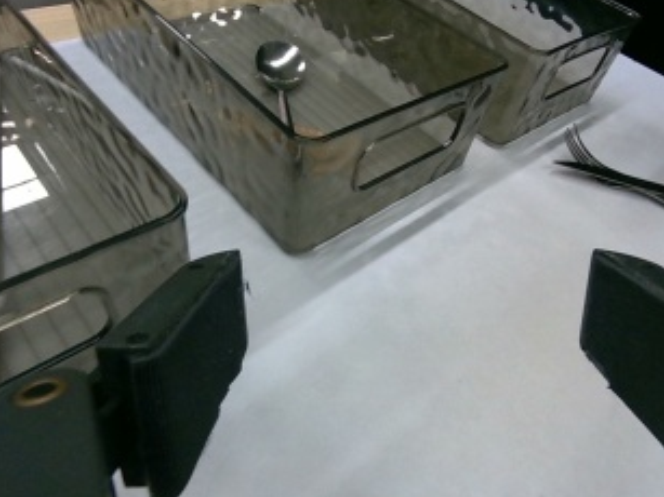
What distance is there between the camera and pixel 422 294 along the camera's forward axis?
24.4 cm

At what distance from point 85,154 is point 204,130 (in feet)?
0.195

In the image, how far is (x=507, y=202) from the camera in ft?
0.985

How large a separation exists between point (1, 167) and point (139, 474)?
25.3cm

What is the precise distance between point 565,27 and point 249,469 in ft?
1.399

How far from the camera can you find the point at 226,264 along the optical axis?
91 mm

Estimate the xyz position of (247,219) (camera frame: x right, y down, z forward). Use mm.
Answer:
(-46, -16, 264)

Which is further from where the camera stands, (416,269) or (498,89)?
(498,89)

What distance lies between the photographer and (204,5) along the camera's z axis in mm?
401

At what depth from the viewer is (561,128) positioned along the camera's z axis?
0.366 metres

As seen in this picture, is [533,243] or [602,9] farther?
[602,9]

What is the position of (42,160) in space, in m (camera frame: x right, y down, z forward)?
(-0.157, -0.048, 0.270)

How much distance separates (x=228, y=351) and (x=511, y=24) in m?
0.459

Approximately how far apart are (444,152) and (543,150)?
0.115 m

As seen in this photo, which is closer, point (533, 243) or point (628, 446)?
point (628, 446)

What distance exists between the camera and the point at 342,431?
0.639ft

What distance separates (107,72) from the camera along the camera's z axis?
1.101 feet

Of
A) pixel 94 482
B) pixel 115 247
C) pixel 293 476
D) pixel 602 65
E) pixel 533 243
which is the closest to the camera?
pixel 94 482

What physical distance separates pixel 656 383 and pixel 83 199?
0.262 metres

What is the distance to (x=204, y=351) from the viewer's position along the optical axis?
3.17 inches

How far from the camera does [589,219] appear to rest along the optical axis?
0.299 meters

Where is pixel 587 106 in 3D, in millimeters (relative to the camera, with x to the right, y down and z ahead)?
(227, -127, 396)

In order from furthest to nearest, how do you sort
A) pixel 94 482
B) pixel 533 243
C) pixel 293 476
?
pixel 533 243, pixel 293 476, pixel 94 482
